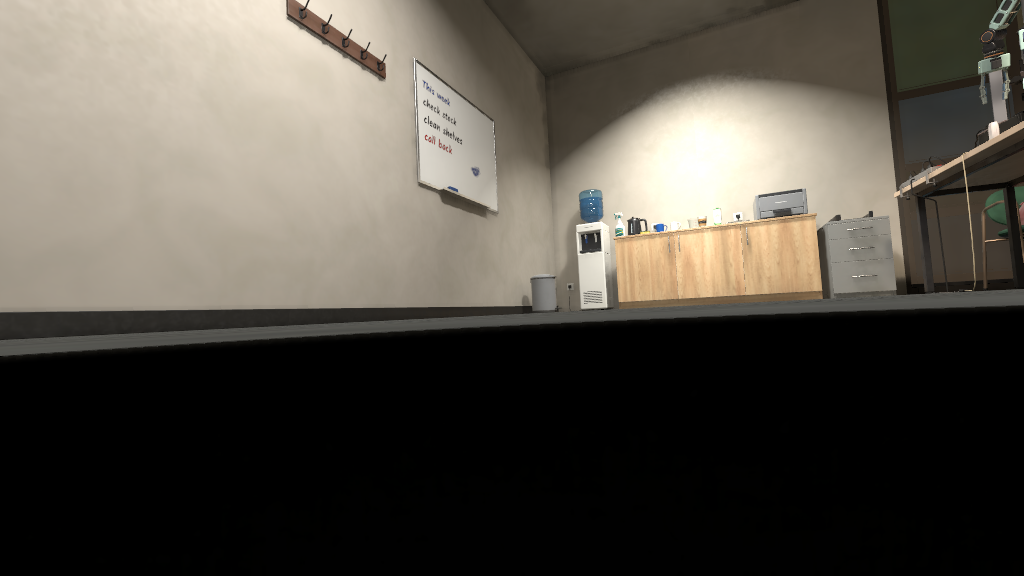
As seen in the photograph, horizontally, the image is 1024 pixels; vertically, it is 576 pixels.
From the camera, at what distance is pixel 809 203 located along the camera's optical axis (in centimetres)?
432.2

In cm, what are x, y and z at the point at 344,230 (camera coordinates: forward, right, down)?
(244.5, -93.2, -32.0)

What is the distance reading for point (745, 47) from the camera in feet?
15.14

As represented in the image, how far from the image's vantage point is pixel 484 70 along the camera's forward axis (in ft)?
13.50

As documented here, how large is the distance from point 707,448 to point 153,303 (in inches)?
78.77

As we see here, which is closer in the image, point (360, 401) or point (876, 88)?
point (360, 401)

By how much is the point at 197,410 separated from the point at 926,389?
420mm

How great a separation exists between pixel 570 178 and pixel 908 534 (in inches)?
218.17

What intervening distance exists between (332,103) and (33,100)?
125.8 centimetres

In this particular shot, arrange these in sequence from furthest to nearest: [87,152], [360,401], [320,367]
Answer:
[87,152] → [320,367] → [360,401]

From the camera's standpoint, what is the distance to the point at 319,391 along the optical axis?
330 mm

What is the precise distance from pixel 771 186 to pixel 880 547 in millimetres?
5190

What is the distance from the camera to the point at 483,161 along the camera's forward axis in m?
3.94

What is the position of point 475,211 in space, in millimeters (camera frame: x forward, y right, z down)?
(3774, -313, -657)

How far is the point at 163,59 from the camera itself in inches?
66.61

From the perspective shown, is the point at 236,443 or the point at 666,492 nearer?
the point at 666,492

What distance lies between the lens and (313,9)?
236.0 centimetres

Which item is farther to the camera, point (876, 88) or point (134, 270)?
point (876, 88)

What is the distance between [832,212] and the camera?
423.8cm

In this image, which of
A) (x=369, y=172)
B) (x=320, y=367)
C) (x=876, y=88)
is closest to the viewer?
(x=320, y=367)

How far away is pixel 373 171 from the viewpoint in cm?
268.5

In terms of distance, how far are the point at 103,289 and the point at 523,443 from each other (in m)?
1.90

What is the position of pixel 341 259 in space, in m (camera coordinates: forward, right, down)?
(2.411, -0.935, -0.156)
